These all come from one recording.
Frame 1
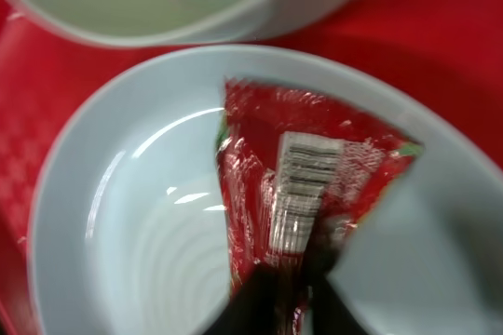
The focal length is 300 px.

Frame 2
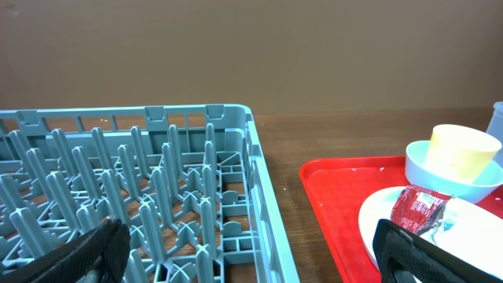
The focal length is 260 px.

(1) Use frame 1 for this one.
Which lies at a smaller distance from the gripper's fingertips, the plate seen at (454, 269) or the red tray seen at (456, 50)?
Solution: The plate.
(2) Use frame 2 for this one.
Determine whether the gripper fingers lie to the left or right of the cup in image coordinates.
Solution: Left.
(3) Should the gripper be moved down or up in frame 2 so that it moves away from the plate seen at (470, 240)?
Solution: Up.
